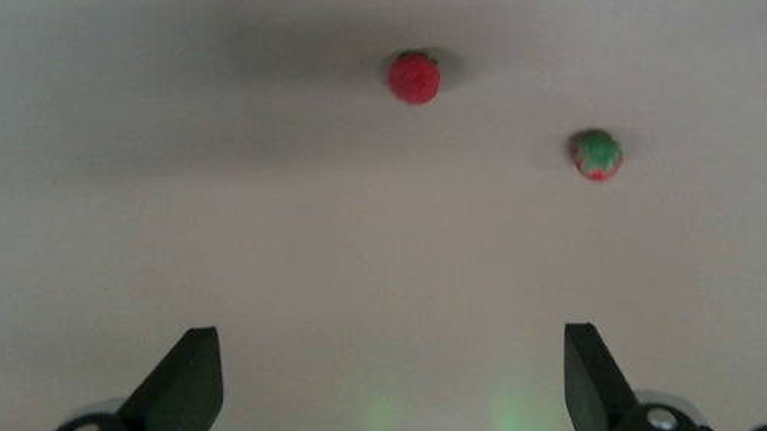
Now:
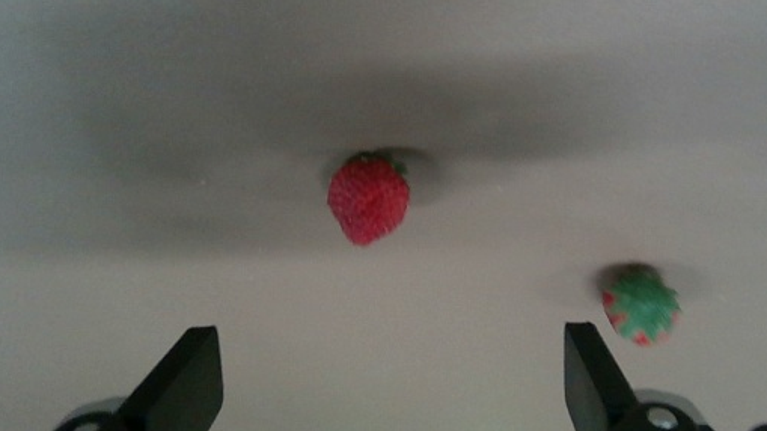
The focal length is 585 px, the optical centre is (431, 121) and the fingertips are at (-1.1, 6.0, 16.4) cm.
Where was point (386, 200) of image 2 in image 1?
[427, 74]
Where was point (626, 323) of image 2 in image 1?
[586, 162]
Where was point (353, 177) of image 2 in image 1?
[402, 63]
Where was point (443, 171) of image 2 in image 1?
[460, 63]
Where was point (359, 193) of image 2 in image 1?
[409, 70]
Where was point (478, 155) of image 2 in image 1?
[483, 52]
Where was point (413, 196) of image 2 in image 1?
[441, 79]
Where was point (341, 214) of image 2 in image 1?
[397, 86]
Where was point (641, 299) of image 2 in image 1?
[596, 146]
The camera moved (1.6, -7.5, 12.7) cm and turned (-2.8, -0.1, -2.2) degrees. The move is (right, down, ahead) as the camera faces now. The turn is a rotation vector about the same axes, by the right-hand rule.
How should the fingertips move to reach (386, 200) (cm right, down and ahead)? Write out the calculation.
Same point in image 1: (427, 74)
Lens distortion: small
Without the rotation = (427, 74) rotated by (2.8, 0.1, 2.2) degrees = (430, 45)
Shift in y = 45 - 200 = -155 px
Pixels from centre = 45 - 121 = -76 px
Depth = (focal length · move down - pixels from centre · move ahead) / shift = (585 · (-7.5) - (-76) · 12.7) / (-155) = (-4387.5 - (-965.2)) / (-155) = -3422.3 / (-155) = 22.1 cm
Right of the camera = (x - centre x) · depth / focal length = (386 - 431) · 22.1 / 585 = -1.7 cm
Down from the camera = (y - centre y) · depth / focal length = (200 - 121) · 22.1 / 585 = 3.0 cm
From the fingertips = (right, down, depth) - fingertips = (-1.7, 3.0, 22.1) - (-1.1, 6.0, 16.4) = (-0.6, -3.0, 5.7) cm
Would closing now pinch that exact spot? no
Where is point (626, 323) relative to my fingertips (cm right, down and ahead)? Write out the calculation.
Same point in image 1: (586, 162)
Lens distortion: small
Without the rotation = (586, 162) rotated by (2.8, 0.1, 2.2) degrees = (586, 139)
Shift in y = 139 - 323 = -184 px
Pixels from centre = 139 - 121 = 18 px
Depth = (focal length · move down - pixels from centre · move ahead) / shift = (585 · (-7.5) - 18 · 12.7) / (-184) = (-4387.5 - 228.6) / (-184) = -4616.1 / (-184) = 25.1 cm
Right of the camera = (x - centre x) · depth / focal length = (626 - 431) · 25.1 / 585 = 8.4 cm
Down from the camera = (y - centre y) · depth / focal length = (323 - 121) · 25.1 / 585 = 8.7 cm
From the fingertips = (right, down, depth) - fingertips = (8.4, 8.7, 25.1) - (-1.1, 6.0, 16.4) = (9.5, 2.7, 8.7) cm
Would closing now pinch that exact spot? no
